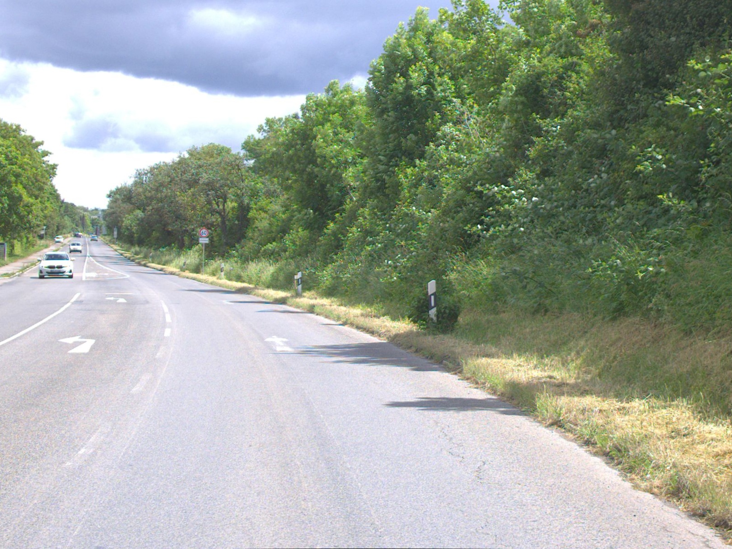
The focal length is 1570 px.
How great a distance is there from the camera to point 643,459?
11041 millimetres

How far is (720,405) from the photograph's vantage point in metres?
13.1

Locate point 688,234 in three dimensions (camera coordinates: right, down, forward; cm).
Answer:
(381, -47, 1851)

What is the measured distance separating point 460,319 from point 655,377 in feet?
33.5

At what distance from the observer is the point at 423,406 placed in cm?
1524

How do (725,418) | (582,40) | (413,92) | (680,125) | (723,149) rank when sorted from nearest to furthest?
(725,418) → (723,149) → (680,125) → (582,40) → (413,92)

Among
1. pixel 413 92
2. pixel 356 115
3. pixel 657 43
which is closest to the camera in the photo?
pixel 657 43

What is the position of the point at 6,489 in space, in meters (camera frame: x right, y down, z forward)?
(-2.25, 1.34, 9.82)

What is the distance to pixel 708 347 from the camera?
15433 mm

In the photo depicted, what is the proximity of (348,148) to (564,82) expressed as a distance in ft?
104

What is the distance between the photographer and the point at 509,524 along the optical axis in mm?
8713

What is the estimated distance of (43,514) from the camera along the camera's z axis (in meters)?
8.98

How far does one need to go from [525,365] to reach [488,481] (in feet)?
25.5

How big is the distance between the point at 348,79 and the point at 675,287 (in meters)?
51.3

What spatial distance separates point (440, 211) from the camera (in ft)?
142

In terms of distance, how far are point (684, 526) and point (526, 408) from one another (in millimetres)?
6317

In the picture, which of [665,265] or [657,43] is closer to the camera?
[665,265]

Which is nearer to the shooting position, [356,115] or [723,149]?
[723,149]

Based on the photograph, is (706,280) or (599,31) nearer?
(706,280)

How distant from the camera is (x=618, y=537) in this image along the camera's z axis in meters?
8.36

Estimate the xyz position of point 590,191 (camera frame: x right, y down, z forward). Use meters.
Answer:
(3.91, -1.42, 27.27)

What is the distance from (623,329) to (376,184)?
114 ft

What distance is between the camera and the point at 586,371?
17049 mm
